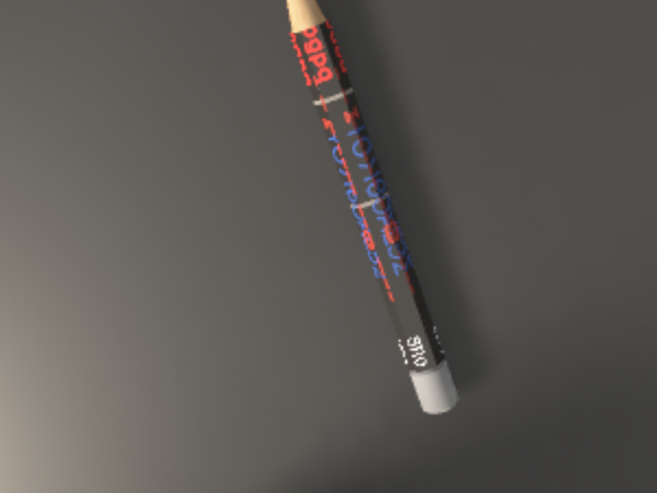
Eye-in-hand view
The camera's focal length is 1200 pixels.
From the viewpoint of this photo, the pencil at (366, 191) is 31.3 cm away.
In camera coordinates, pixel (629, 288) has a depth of 32.8 cm.
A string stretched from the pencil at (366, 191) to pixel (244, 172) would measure 3.4 cm.
